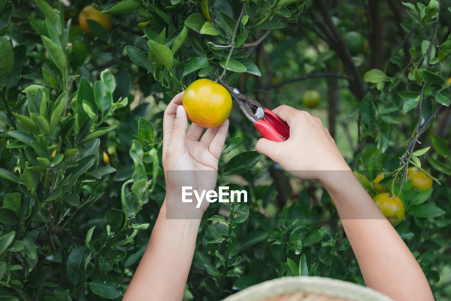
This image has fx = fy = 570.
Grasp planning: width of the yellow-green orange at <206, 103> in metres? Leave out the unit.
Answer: 0.064
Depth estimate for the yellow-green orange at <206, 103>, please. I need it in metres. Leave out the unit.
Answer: 0.727
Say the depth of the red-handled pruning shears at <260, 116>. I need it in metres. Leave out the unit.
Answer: 0.796
